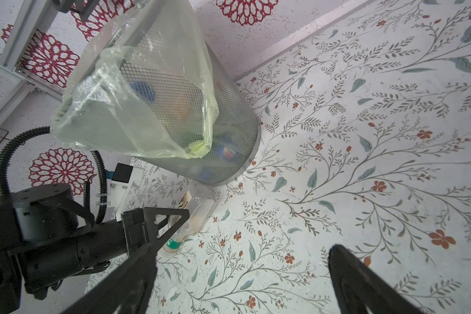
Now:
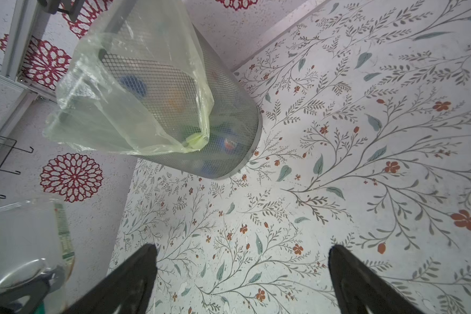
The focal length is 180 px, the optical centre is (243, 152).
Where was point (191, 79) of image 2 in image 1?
[199, 90]
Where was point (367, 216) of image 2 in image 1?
[355, 231]
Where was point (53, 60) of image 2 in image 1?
[55, 54]
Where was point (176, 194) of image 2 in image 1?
[171, 197]
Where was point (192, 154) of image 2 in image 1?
[193, 160]
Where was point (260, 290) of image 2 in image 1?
[251, 297]
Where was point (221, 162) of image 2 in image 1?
[220, 169]
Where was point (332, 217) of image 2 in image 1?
[323, 230]
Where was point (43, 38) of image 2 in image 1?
[47, 32]
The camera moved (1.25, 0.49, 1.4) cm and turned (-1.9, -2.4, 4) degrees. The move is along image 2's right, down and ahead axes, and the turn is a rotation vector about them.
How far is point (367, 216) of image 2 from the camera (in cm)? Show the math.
Same point in image 1: (355, 231)
Lens distortion: small, but non-square pixels can throw off triangulation
Depth by eye ≈ 22.8 cm
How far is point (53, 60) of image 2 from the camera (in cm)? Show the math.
Same point in image 1: (55, 54)
Lens distortion: small, but non-square pixels can throw off triangulation
Depth by eye ≈ 56.1 cm
